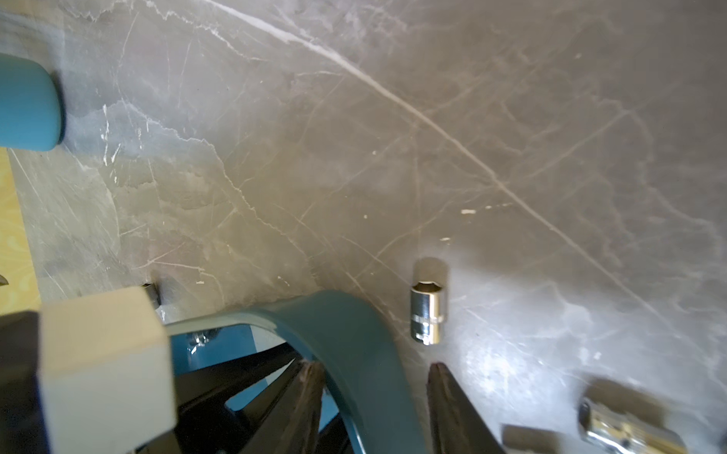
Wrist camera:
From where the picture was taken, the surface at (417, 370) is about 15.2 centimeters away.
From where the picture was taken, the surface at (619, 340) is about 10.8 centimeters away.
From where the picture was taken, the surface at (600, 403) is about 10.8 centimeters away.
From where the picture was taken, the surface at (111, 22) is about 25.7 centimeters away.
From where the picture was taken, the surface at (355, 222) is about 15.9 centimeters away.
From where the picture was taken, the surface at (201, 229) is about 23.2 centimeters away.
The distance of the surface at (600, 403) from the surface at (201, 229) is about 28.3 centimeters.
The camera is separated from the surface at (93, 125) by 30.1 centimeters.
